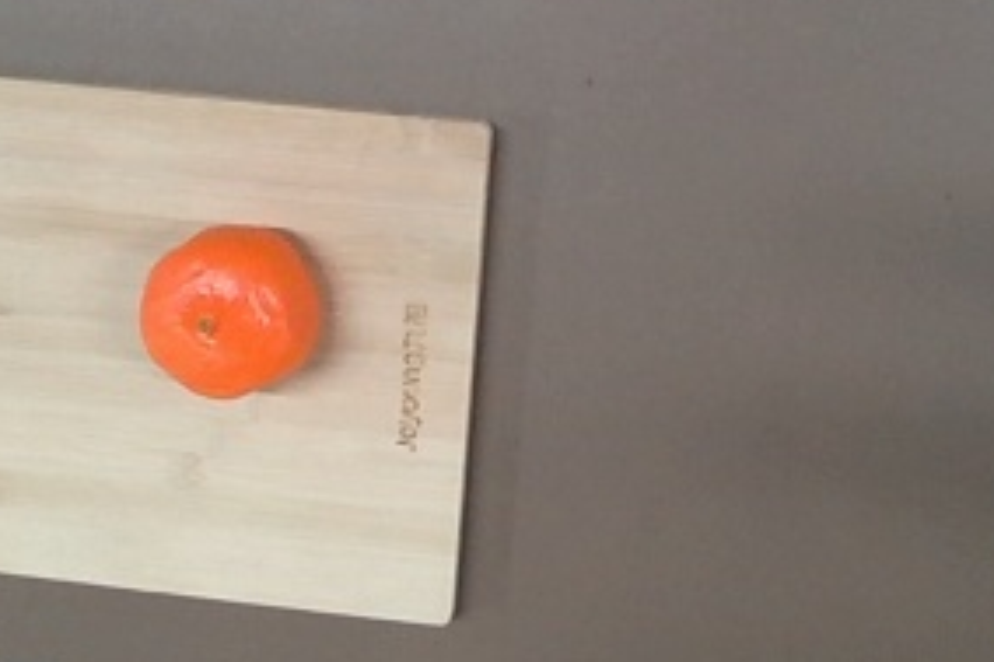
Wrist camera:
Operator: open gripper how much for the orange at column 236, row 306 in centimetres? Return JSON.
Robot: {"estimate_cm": 7.6}
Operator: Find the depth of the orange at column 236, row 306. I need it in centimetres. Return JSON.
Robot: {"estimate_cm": 56.3}
